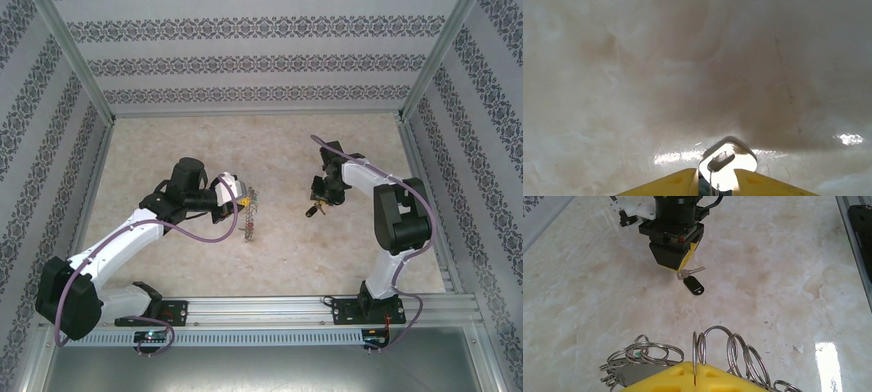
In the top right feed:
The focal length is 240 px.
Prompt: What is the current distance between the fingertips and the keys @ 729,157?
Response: About 0.018 m straight-line.

